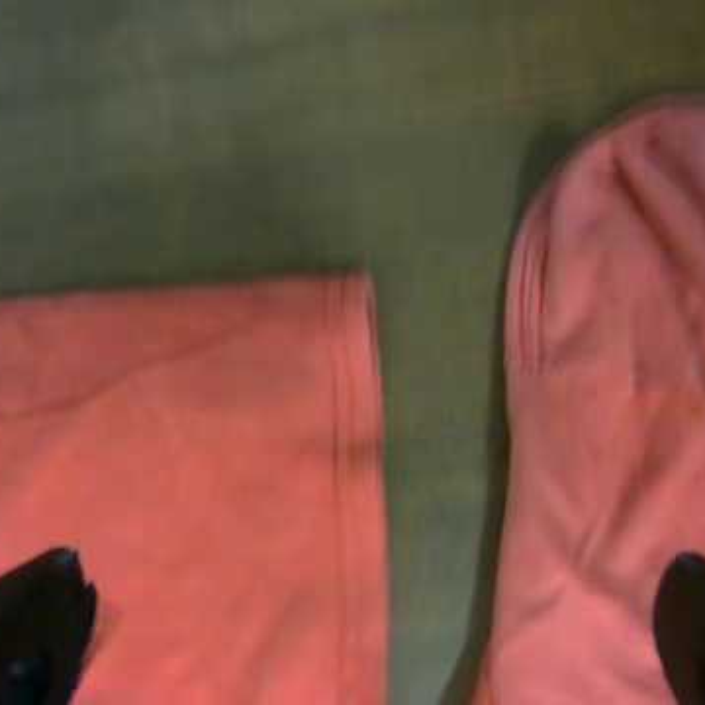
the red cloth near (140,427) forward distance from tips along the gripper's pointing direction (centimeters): 11.7
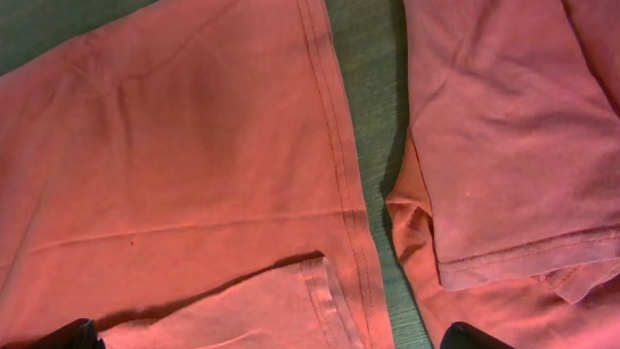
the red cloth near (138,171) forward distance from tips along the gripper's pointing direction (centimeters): 17.7
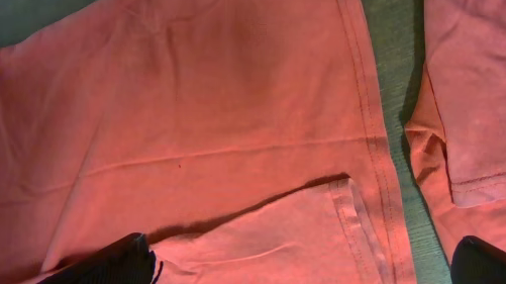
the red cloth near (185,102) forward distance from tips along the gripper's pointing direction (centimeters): 17.7
